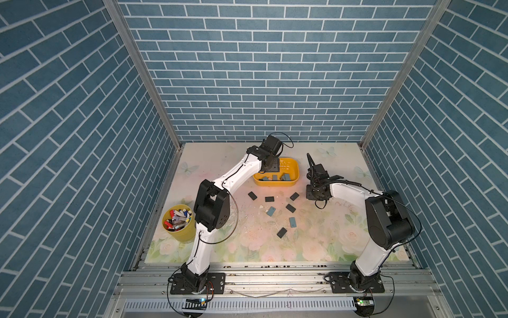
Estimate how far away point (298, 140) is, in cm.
126.0
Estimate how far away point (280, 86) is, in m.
0.968
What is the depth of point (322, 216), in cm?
93.5
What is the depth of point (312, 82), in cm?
95.2
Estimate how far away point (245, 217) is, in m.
0.925
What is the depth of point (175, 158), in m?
1.226
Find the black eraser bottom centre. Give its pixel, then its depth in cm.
(280, 234), 87.4 cm
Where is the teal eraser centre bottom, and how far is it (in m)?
(293, 224), 0.901 m
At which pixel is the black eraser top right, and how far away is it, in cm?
(295, 195), 100.0 cm
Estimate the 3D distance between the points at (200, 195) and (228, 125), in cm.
67.4
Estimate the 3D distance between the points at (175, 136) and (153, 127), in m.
0.193
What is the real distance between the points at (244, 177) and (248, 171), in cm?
2.4
